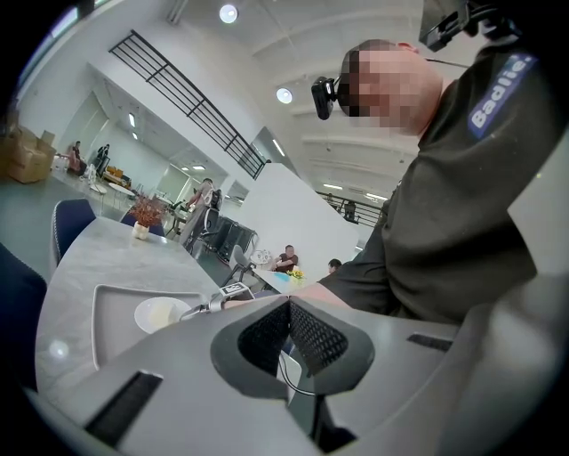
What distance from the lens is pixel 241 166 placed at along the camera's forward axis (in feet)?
13.639

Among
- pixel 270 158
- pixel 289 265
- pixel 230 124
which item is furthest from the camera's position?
pixel 270 158

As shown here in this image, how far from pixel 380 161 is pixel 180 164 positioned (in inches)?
324.64

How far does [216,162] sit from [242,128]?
4.913 ft

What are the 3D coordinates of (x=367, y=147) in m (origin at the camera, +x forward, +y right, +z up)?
(4.053, 2.987, 3.027)

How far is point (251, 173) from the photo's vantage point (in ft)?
15.426

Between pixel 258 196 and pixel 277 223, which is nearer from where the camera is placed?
pixel 277 223

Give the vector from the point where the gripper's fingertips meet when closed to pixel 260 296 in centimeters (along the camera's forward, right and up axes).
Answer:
(61.2, -16.1, -33.3)

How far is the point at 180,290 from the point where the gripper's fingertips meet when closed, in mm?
568

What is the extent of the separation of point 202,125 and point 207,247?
131.89 inches

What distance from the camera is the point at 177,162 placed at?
4422 millimetres

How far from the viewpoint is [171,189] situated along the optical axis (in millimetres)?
4749

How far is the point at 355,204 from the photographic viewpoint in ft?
15.140

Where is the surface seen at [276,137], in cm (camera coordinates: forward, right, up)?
(463.4, -41.0, 358.8)

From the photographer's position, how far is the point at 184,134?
97.74 inches

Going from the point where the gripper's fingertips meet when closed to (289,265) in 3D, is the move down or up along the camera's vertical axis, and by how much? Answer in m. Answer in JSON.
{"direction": "down", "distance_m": 0.739}

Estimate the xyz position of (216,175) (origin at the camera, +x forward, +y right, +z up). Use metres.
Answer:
(4.397, -2.569, 1.997)

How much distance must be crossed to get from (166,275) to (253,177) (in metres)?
4.917

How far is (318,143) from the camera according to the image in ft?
16.675

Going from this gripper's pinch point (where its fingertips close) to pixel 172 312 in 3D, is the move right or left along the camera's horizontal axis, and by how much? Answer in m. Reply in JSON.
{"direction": "left", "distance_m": 0.285}

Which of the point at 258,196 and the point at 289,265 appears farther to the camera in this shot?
the point at 258,196

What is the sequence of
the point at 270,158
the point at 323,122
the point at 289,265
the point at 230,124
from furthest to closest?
the point at 270,158
the point at 323,122
the point at 230,124
the point at 289,265

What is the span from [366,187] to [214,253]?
685.5 centimetres

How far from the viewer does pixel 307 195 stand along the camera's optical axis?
3.441 meters

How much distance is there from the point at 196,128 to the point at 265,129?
2.636 metres

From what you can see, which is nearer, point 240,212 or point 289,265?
point 289,265

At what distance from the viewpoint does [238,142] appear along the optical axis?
3772 mm
